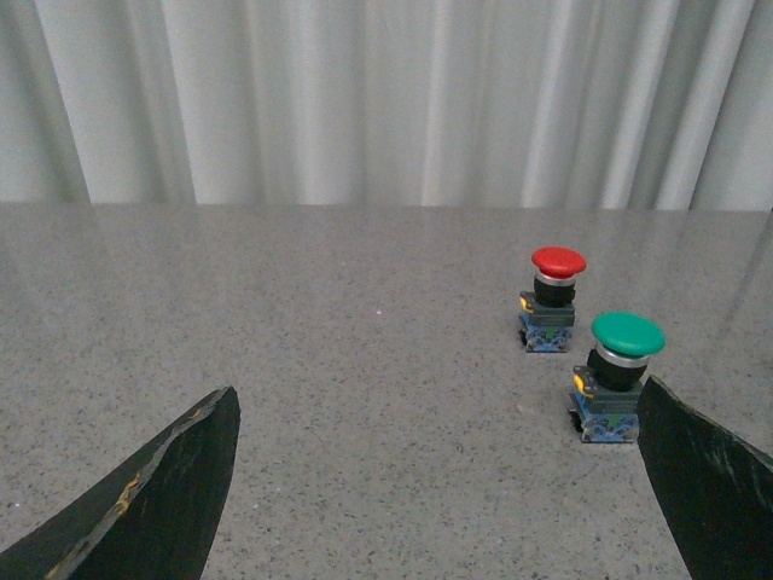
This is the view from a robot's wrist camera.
fingertips nearer the green button at 626,332 or the red-capped button at 557,262: The green button
